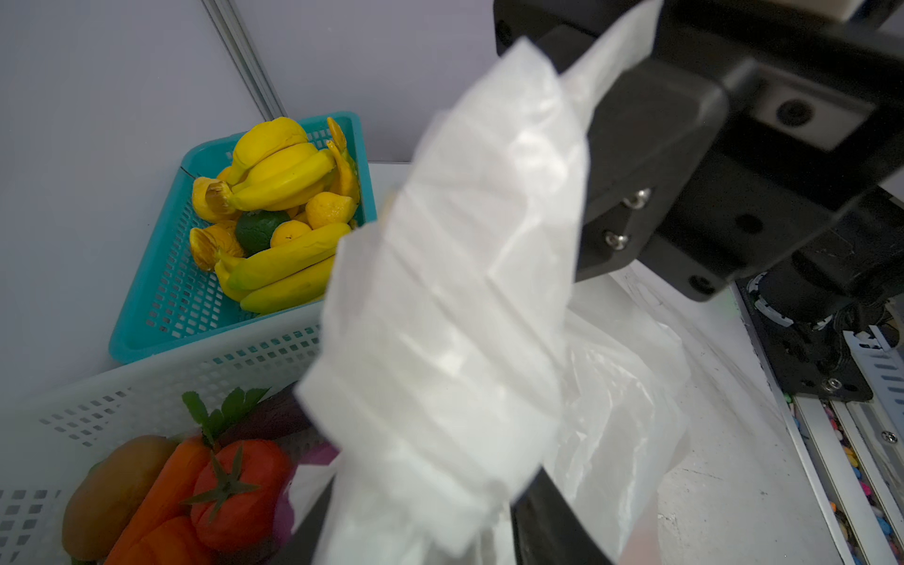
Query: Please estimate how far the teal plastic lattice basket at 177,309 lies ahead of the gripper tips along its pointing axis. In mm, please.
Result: Estimated 250 mm.
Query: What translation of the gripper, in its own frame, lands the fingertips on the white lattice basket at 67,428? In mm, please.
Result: In the gripper frame, the offset from the fingertips to the white lattice basket at 67,428 is 334 mm left, 152 mm down and 140 mm forward.
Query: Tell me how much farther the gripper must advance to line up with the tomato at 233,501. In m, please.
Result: 0.087 m from the fingertips.
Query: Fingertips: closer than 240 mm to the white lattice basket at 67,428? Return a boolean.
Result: False
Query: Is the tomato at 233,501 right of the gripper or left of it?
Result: Hmm, left.
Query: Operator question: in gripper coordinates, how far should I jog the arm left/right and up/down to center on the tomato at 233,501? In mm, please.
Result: To center the tomato at 233,501 on the tool axis, the gripper moves 159 mm left and 165 mm down.
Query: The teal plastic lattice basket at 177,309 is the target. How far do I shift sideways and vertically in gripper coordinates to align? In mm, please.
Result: It's 298 mm left and 102 mm down in the gripper's frame.
